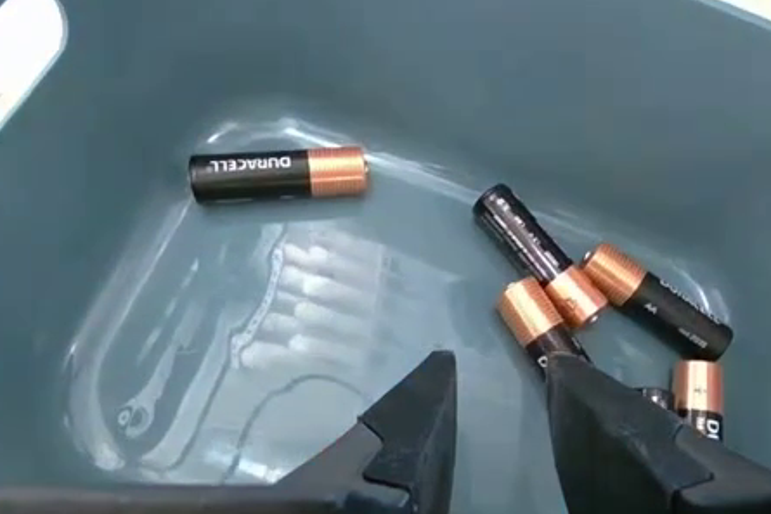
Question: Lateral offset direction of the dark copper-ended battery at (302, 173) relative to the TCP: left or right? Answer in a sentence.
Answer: Compared with the jaws, the dark copper-ended battery at (302, 173) is off to the left.

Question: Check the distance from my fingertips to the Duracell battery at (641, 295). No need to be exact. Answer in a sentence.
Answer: The distance from the fingertips to the Duracell battery at (641, 295) is 8 cm.

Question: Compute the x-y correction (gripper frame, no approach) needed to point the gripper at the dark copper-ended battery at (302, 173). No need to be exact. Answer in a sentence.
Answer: The sideways and vertical offset from the gripper's axis to the dark copper-ended battery at (302, 173) is 5 cm to the left and 3 cm up.

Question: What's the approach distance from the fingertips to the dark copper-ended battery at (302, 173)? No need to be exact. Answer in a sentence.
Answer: Projected onto the approach axis, the distance from the fingertips to the dark copper-ended battery at (302, 173) comes to 7 cm.

